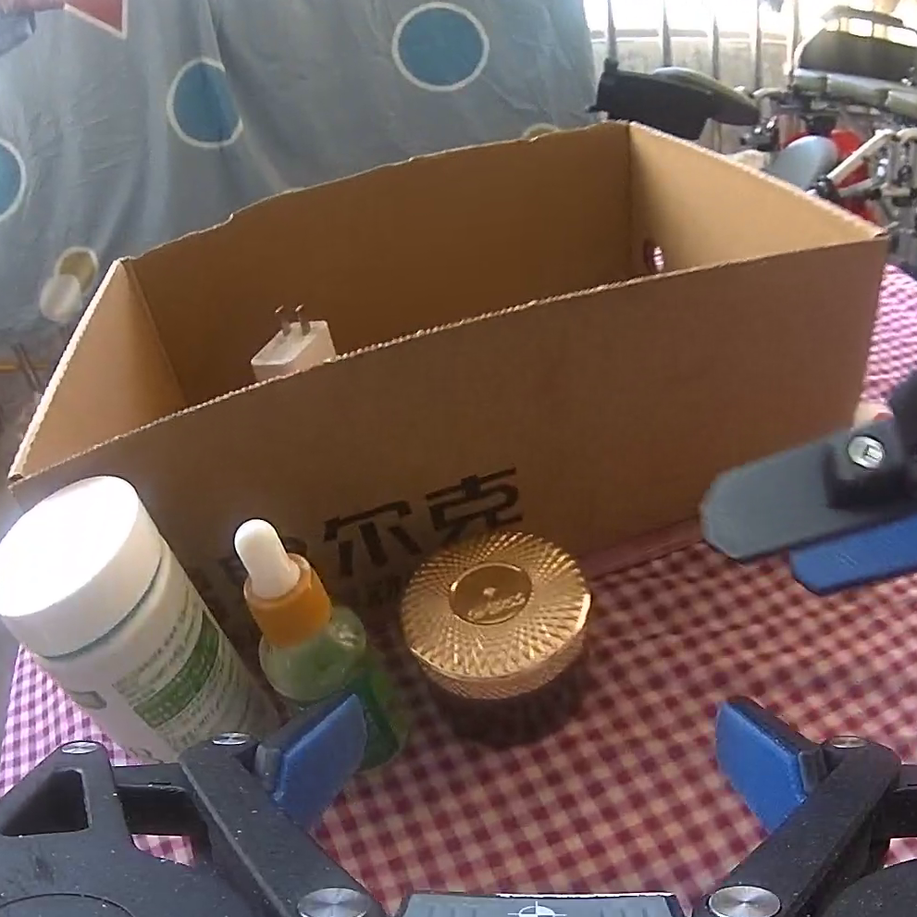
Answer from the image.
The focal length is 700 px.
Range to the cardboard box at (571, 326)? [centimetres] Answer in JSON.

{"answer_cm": 18.9}

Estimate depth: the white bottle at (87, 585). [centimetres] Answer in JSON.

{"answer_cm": 13.0}

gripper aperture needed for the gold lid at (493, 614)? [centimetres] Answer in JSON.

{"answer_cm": 5.3}

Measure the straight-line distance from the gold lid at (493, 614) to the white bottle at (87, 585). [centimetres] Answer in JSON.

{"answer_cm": 10.6}

